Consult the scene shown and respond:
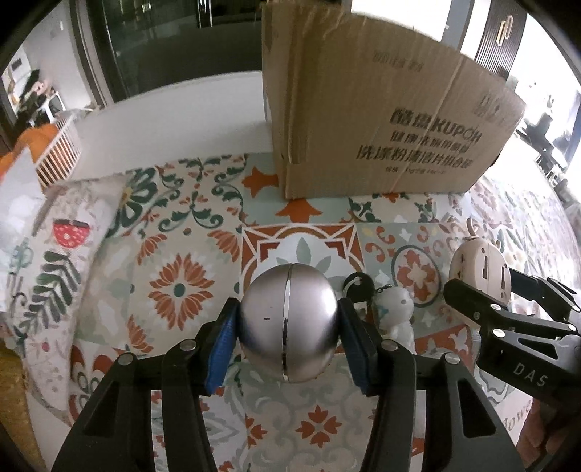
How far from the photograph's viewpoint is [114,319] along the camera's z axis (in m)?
0.131

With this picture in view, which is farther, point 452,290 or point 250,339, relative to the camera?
point 452,290

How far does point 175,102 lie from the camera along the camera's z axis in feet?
0.948

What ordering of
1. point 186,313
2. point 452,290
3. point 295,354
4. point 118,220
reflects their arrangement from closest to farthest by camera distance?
point 295,354 < point 452,290 < point 186,313 < point 118,220

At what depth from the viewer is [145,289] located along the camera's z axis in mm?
145

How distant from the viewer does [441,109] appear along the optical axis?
0.331ft

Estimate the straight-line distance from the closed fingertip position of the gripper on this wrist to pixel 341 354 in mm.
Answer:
50

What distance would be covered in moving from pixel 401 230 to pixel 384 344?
13.1cm

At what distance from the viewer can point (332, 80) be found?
0.089 m

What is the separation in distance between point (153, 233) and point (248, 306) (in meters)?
0.124

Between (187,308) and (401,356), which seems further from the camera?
(187,308)

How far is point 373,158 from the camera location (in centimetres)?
14.7

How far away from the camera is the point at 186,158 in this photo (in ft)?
0.698

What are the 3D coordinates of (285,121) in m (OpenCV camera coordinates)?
(-0.001, -0.072, 0.114)

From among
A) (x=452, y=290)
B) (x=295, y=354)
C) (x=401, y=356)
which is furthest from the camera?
(x=452, y=290)

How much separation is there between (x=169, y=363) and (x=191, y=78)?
555mm

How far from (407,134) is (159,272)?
8.23 inches

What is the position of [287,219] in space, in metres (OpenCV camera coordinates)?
(0.000, -0.022, 0.177)

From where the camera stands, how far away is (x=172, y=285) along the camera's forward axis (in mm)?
148

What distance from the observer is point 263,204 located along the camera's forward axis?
184mm

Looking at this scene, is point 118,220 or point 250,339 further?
point 118,220

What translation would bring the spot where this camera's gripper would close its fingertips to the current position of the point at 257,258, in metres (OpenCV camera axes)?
(-0.022, -0.026, 0.030)

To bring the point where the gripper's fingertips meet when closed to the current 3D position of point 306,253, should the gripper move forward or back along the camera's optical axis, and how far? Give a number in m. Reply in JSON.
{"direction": "forward", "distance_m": 0.034}

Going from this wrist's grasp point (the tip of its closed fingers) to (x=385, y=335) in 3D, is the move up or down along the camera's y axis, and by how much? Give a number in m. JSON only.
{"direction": "down", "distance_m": 0.020}

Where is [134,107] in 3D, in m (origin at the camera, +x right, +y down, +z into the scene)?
(-0.305, -0.276, 0.298)

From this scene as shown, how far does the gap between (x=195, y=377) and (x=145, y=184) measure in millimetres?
211

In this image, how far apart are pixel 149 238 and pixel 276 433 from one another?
0.179m
